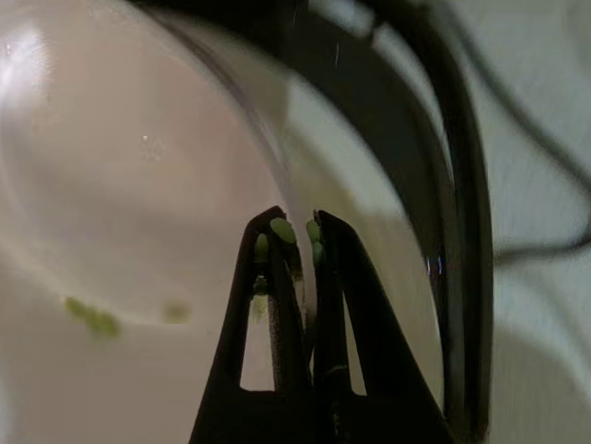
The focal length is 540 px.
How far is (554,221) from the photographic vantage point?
1.153 feet

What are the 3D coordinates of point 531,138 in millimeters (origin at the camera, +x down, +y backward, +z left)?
(-52, -361, -147)

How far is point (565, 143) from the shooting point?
36.4cm

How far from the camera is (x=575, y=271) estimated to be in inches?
13.64

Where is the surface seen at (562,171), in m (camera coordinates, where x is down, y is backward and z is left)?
(-0.031, -0.359, -0.166)

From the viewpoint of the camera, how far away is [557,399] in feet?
1.071

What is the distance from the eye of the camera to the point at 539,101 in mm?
367

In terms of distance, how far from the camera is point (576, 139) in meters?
0.365

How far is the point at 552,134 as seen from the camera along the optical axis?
36.4 cm

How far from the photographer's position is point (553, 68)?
0.372 meters

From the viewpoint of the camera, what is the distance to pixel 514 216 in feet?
1.143

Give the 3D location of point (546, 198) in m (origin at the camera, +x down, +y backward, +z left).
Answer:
(-0.014, -0.354, -0.154)
